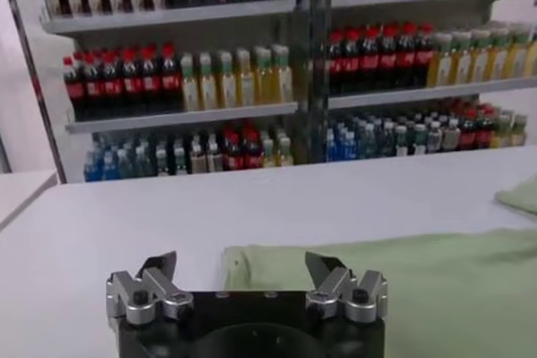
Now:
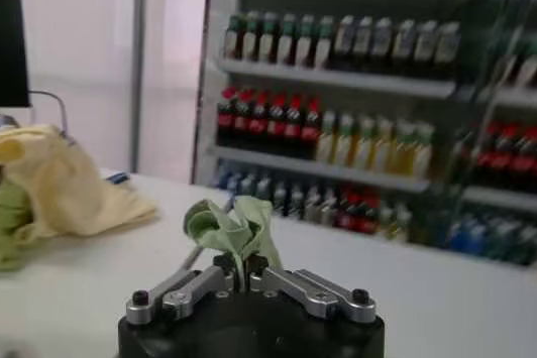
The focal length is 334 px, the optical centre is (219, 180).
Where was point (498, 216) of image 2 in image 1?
[361, 119]
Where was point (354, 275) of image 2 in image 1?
[176, 223]
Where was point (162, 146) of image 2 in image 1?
[32, 139]
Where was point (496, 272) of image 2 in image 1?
[332, 172]
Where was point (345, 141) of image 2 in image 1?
[209, 81]
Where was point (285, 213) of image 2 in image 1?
[171, 173]
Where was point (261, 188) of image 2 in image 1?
[141, 153]
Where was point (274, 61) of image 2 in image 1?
[108, 8]
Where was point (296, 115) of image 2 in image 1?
[151, 66]
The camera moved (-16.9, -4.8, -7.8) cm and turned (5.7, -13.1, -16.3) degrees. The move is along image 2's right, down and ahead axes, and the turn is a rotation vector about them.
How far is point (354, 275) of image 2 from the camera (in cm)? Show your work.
Same point in image 1: (176, 223)
Lens distortion: small
With the camera's turn undone = (176, 223) rotated by (-5.7, 13.1, 16.3) degrees = (236, 253)
Shift in x = 236 - 354 = -118 px
Pixels from centre = 236 - 219 = 17 px
Depth = (focal length * move right - pixels from centre * move ahead) / shift = (334 * (-16.9) - 17 * (-7.8)) / (-118) = (-5644.6 - (-132.6)) / (-118) = -5512 / (-118) = 46.7 cm
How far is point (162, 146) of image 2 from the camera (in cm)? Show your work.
Same point in image 1: (32, 139)
Lens distortion: small
With the camera's turn undone = (32, 139) rotated by (-5.7, 13.1, 16.3) degrees = (135, 139)
Shift in x = 135 - 162 = -27 px
Pixels from centre = 135 - 219 = -84 px
Depth = (focal length * move right - pixels from centre * move ahead) / shift = (334 * (-16.9) - (-84) * (-7.8)) / (-27) = (-5644.6 - 655.2) / (-27) = -6299.8 / (-27) = 233.3 cm
